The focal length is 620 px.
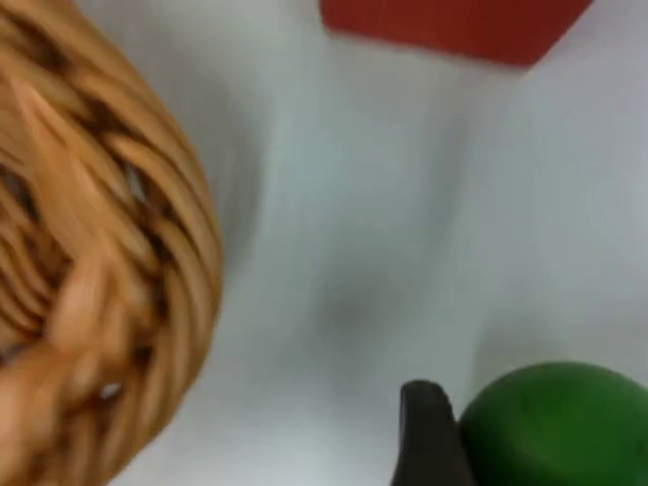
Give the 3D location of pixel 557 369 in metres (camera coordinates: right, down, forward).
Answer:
(0.044, 0.020, 0.118)

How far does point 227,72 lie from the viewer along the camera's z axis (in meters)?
0.146

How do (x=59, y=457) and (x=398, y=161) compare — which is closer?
(x=59, y=457)

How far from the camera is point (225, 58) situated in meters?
0.146

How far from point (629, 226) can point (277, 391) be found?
0.296 feet

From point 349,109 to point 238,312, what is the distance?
5.5cm

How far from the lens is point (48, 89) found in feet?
0.288

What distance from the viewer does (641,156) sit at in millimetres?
143

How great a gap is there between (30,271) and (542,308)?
0.370 ft

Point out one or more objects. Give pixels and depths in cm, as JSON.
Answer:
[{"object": "red cube", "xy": [456, 22], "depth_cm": 12.4}]

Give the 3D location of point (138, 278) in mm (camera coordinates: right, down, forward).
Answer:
(-27, 3, 91)

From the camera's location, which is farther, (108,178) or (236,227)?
(236,227)

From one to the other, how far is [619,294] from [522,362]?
0.027 m

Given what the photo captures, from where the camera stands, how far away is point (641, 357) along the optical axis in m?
0.144

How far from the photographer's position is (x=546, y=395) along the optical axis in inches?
4.46

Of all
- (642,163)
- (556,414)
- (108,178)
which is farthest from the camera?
(642,163)

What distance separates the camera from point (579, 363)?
120mm

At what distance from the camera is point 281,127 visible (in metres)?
0.146
